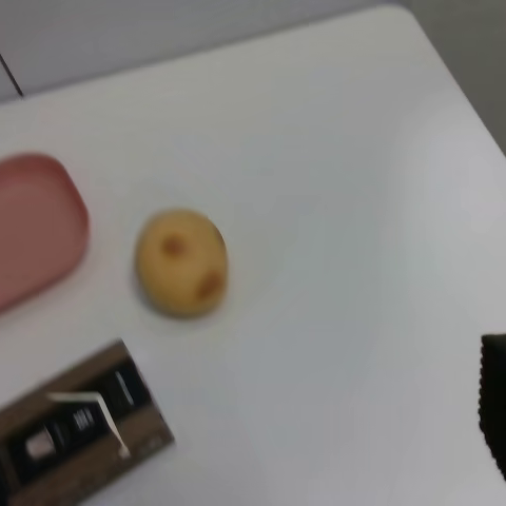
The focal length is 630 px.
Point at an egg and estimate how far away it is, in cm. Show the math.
Position in the image: (180, 263)
Edges: (181, 209), (181, 317)
Apparent size = 317 − 209 = 108 px
Actual size ≈ 7.0 cm
Distance from the camera = focal length × actual size / apparent size = 630 × 7.0 / 108 = 40.8 cm
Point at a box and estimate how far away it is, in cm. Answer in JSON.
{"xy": [72, 432], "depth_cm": 34.2}
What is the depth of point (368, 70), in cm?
55.9
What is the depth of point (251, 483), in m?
0.351
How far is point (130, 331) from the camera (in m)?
0.412
